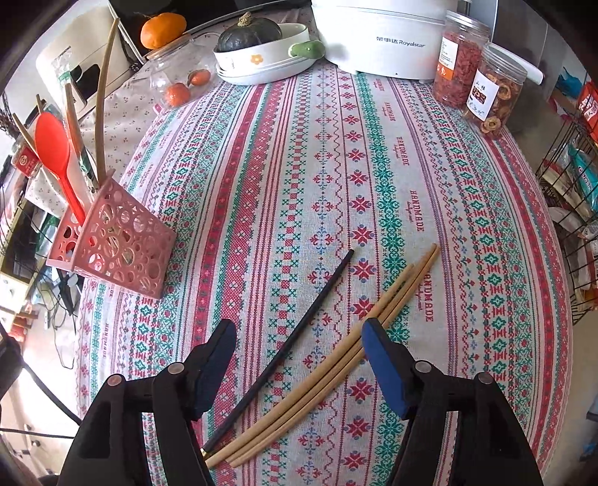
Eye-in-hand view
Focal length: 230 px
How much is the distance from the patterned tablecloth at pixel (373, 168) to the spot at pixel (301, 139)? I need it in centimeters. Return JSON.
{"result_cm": 8.1}
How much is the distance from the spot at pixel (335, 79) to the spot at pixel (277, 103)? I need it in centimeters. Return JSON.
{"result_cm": 9.7}
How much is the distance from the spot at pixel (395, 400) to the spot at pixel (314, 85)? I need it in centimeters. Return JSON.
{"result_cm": 34.7}
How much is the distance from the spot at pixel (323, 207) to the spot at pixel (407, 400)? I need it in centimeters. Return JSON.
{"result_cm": 15.5}
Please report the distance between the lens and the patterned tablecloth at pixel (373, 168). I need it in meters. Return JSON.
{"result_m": 0.191}
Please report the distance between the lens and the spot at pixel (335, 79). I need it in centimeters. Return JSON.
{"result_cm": 25.1}
